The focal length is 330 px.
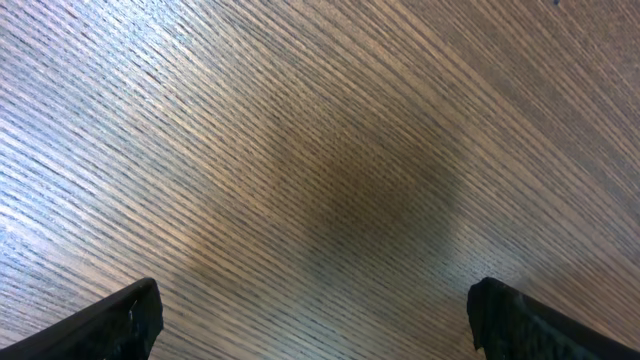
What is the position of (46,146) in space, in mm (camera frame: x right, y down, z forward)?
(-83, -10, 97)

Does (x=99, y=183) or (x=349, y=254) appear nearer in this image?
(x=99, y=183)

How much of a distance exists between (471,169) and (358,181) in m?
0.04

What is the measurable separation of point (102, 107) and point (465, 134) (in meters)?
0.12

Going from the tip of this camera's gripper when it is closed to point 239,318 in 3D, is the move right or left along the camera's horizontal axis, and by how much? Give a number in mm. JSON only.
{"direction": "left", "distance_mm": 30}

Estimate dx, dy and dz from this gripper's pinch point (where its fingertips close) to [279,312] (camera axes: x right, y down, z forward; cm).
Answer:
(-1.5, 1.7, 2.9)

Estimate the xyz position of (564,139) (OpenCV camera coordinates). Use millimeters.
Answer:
(95, -16, 125)

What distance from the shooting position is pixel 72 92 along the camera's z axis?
9.4cm

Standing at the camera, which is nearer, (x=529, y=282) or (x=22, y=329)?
(x=22, y=329)

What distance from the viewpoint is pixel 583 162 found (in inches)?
5.10

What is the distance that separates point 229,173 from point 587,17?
137 millimetres

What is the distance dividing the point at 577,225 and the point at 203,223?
0.15 meters

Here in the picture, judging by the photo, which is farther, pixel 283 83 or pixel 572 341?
pixel 283 83

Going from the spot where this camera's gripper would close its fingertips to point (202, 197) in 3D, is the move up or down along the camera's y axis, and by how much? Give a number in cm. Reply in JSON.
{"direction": "up", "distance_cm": 2.8}

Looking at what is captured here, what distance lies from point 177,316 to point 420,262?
94mm

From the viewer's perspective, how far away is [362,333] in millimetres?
133

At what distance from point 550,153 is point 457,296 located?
0.07 m

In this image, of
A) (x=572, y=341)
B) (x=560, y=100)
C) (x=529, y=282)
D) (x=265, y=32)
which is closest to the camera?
(x=572, y=341)

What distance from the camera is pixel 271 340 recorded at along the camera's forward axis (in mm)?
127

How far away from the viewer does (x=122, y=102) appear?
9.7 centimetres

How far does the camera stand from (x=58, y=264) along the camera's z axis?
0.11 meters

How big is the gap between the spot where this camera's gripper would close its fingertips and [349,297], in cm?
3.7

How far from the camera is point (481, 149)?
12.1cm

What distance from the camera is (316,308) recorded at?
127mm

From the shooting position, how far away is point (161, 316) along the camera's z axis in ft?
0.32

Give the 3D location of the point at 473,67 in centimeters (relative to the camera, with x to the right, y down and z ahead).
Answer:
(5.3, -3.9, 11.2)

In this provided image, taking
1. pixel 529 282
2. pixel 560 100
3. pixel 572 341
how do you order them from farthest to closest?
1. pixel 529 282
2. pixel 560 100
3. pixel 572 341
